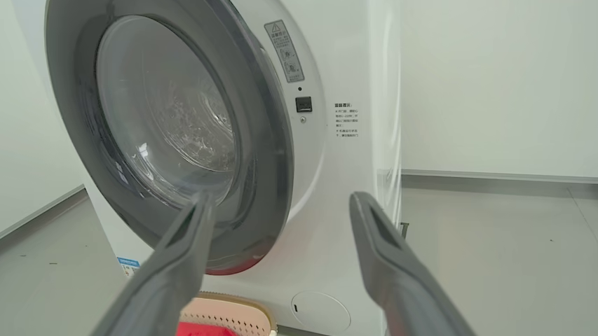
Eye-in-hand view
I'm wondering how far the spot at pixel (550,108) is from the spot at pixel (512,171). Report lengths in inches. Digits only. 7.6
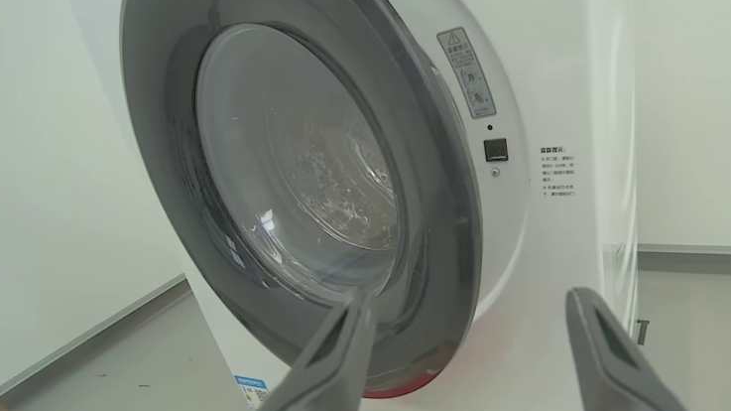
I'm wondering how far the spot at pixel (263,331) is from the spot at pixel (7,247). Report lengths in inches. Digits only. 37.4
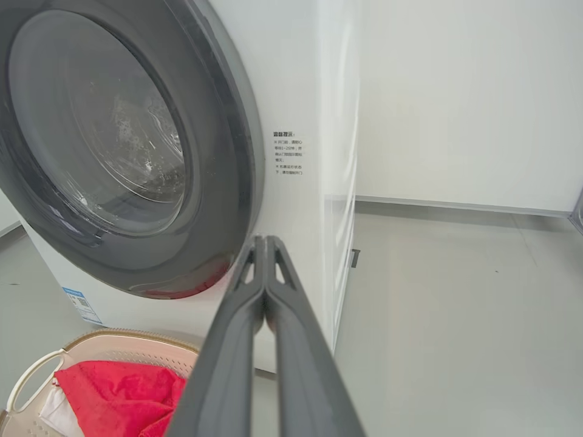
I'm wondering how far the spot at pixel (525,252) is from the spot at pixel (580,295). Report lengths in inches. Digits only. 6.8
